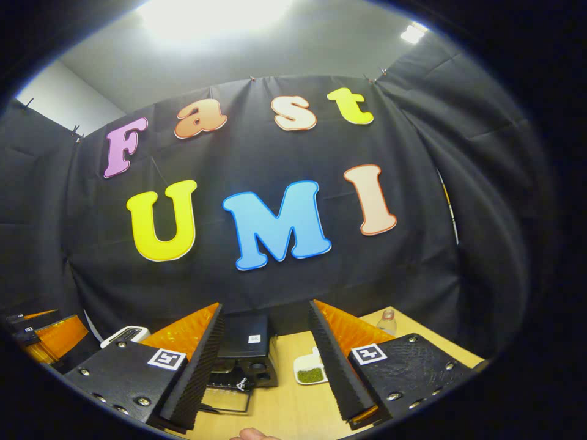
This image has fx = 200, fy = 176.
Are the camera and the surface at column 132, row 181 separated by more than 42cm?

yes

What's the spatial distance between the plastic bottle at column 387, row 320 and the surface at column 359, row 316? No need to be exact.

35cm

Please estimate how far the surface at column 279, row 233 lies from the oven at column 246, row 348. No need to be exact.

42cm

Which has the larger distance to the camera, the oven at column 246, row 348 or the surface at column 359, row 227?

the surface at column 359, row 227

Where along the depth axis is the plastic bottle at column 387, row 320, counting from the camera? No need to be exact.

38cm

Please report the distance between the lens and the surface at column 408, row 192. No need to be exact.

71cm

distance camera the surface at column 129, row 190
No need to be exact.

56cm

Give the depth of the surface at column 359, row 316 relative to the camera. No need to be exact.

68cm

